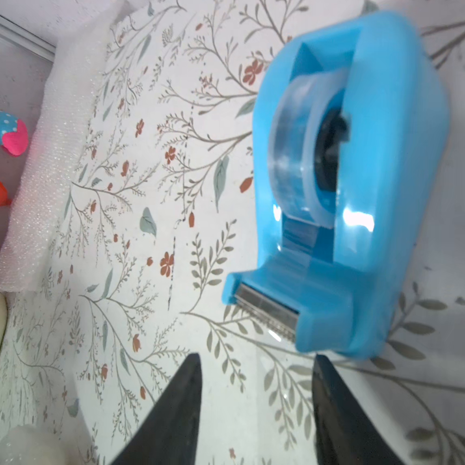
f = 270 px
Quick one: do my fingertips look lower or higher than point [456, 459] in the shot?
The fingertips are higher in the shot.
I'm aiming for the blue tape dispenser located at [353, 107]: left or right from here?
My answer: right.
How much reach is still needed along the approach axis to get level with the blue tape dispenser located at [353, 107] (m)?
0.016 m.
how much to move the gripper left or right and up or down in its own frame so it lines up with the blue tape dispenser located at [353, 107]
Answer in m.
Go 0.025 m right and 0.080 m up.
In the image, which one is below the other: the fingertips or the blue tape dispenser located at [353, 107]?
The fingertips appear below the blue tape dispenser located at [353, 107] in the image.
